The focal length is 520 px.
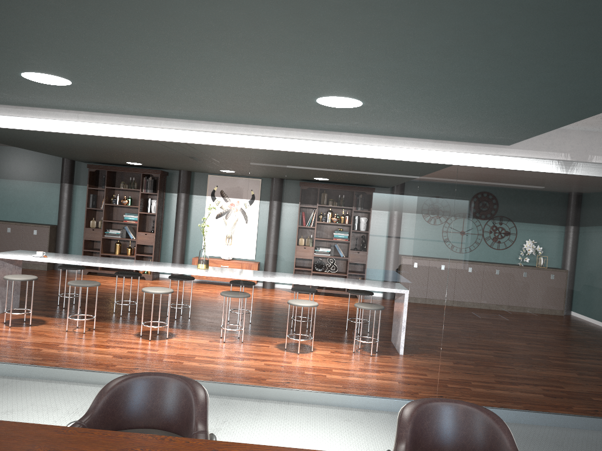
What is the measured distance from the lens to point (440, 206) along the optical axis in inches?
153

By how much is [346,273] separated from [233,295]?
1909 mm

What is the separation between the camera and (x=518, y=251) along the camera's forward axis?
3874 millimetres

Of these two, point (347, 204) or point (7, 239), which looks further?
point (7, 239)

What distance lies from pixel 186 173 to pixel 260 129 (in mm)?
6025

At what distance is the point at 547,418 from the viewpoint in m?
3.88

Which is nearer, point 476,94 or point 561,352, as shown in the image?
point 476,94

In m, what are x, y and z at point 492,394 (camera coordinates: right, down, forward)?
(1.44, 1.26, 3.90)

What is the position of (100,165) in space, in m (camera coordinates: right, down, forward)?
(-3.58, -1.06, 9.29)

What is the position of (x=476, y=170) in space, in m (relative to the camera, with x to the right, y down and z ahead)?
(1.30, -0.41, 3.87)

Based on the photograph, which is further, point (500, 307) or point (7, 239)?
point (7, 239)

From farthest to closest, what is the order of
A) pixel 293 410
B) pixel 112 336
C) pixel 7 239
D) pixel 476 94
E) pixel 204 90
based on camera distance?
1. pixel 7 239
2. pixel 112 336
3. pixel 293 410
4. pixel 204 90
5. pixel 476 94

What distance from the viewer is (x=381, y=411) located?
3892 millimetres

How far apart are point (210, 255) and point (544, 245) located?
271 inches

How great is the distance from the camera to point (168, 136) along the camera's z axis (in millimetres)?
3899

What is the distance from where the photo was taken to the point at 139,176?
9737mm

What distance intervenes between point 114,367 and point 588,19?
13.7 feet

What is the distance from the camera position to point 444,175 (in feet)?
12.7

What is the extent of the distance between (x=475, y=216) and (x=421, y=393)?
1382 millimetres

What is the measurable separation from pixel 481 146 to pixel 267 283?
6.14 feet

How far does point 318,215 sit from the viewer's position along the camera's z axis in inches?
154

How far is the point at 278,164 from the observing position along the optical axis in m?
3.91

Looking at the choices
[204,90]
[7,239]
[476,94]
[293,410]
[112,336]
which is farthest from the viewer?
[7,239]
